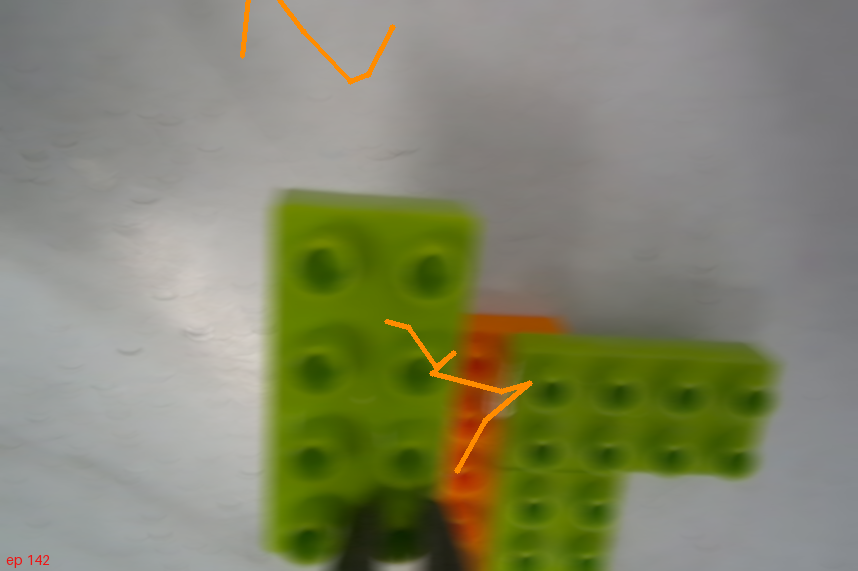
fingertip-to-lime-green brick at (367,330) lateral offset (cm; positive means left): 0.6
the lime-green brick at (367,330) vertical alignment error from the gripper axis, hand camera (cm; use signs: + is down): -3.7
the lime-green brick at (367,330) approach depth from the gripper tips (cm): 0.9
